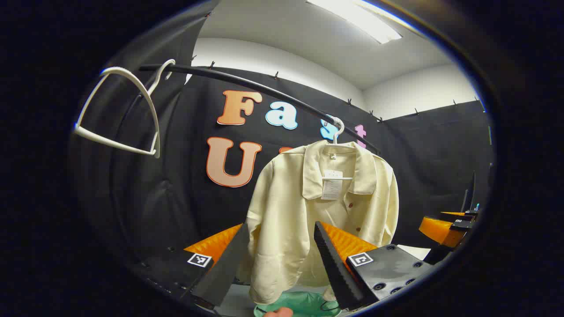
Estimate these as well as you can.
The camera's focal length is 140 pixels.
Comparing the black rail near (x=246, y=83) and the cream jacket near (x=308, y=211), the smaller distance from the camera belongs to the black rail.
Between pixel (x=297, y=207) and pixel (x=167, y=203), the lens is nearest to pixel (x=297, y=207).
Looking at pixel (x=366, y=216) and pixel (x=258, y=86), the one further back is pixel (x=366, y=216).
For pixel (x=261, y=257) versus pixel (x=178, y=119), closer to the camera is pixel (x=261, y=257).
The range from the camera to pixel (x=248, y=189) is 31in.
